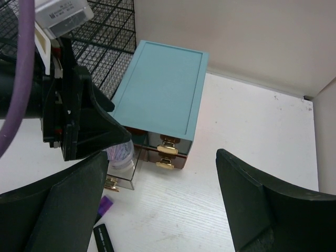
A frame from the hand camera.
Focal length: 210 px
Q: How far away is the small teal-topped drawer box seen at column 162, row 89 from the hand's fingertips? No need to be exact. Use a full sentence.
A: The small teal-topped drawer box seen at column 162, row 89 sits 28 cm from the gripper's fingertips.
